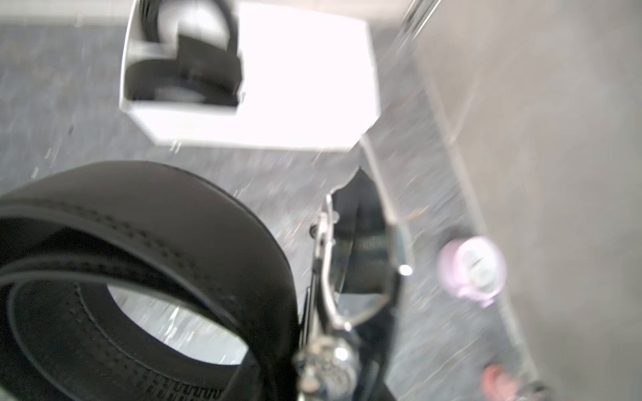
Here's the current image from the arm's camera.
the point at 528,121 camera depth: 363 millimetres
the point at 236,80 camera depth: 250 millimetres
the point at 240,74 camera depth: 256 millimetres
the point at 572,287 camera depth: 338 millimetres
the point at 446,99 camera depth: 486 millimetres
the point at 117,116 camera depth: 320 millimetres
